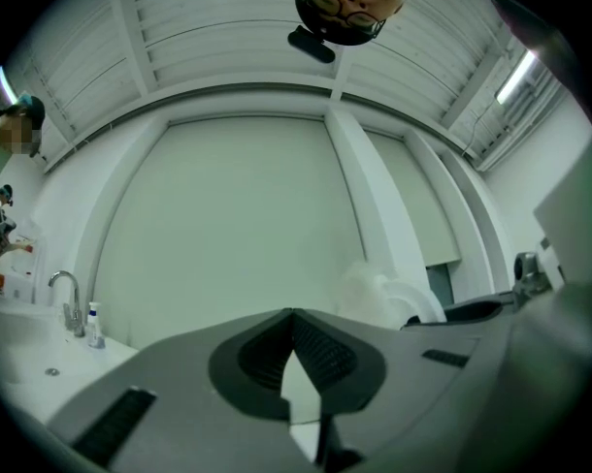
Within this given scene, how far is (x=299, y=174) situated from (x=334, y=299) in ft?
2.39

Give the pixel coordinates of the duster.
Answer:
(373,290)

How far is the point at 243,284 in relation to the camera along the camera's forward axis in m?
0.56

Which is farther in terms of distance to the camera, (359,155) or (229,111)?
(229,111)

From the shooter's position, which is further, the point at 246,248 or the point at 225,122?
the point at 225,122

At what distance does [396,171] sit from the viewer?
107.8cm

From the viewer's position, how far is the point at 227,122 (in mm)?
1035

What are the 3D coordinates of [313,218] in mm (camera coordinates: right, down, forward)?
(93, -94, 753)

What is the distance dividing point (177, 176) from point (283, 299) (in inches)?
37.88

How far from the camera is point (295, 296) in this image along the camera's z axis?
575mm

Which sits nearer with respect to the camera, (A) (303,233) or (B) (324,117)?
(A) (303,233)

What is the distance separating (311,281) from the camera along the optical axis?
0.61m

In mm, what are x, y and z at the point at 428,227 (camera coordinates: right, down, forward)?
(964, -66, 850)

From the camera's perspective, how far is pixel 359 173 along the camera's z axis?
78.6cm

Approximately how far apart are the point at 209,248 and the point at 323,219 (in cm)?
57.5

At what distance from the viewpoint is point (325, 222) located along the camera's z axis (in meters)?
0.75

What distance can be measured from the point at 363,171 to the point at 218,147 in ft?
3.23

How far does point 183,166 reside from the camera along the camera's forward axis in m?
0.78
